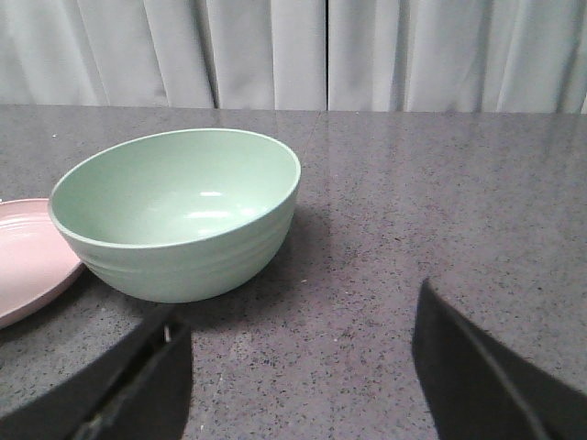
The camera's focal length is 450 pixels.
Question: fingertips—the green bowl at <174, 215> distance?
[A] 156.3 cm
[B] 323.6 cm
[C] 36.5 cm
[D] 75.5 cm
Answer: [C]

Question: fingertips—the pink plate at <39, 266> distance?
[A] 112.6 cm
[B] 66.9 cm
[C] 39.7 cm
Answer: [C]

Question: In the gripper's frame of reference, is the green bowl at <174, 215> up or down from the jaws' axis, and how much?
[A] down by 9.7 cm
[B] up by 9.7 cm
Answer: [A]

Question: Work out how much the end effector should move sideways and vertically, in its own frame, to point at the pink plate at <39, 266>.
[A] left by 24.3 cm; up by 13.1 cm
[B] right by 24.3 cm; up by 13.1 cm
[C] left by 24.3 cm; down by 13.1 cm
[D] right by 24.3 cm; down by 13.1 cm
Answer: [C]

